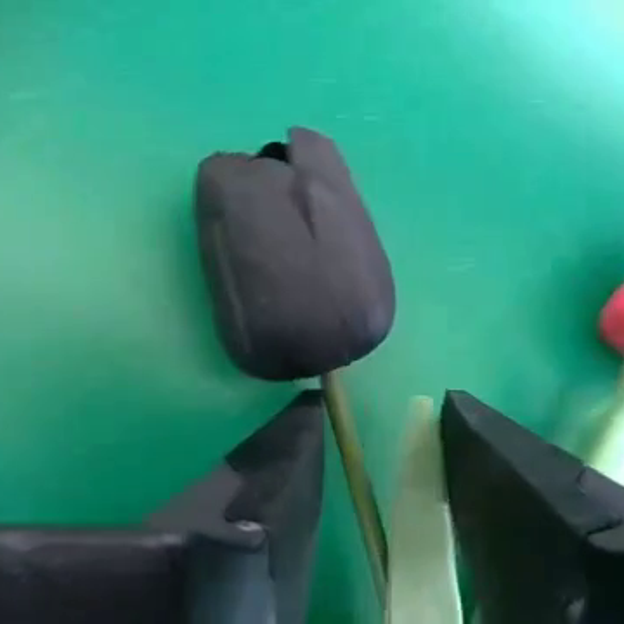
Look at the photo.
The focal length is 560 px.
1. Could you estimate how far the black tulip at (293, 260) is from the fingertips of the gripper? In millimeters, please. Use a full sentence.
The distance separating the black tulip at (293, 260) from the fingertips is 35 millimetres.
